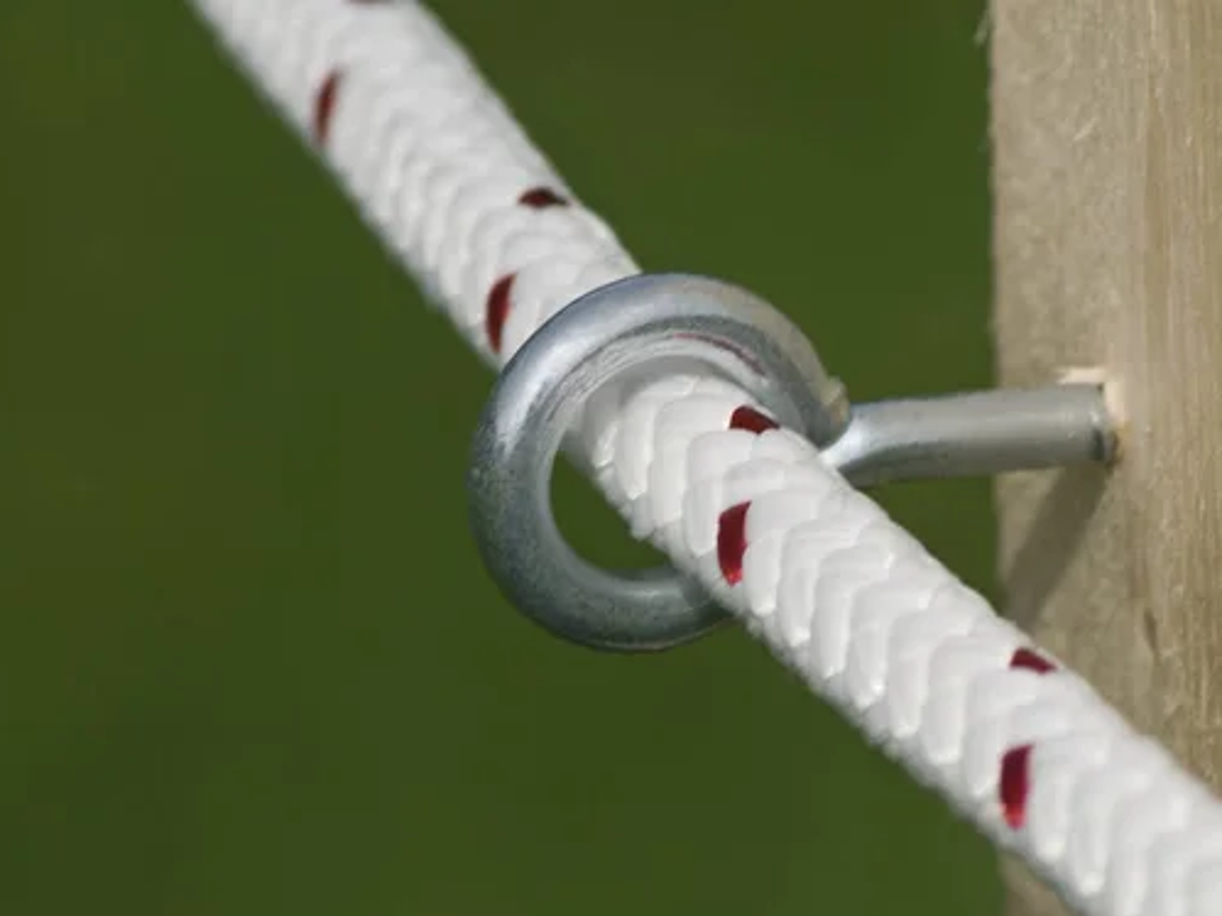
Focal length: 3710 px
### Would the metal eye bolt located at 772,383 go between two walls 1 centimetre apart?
Nope

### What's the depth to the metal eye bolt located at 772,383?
10.9 inches

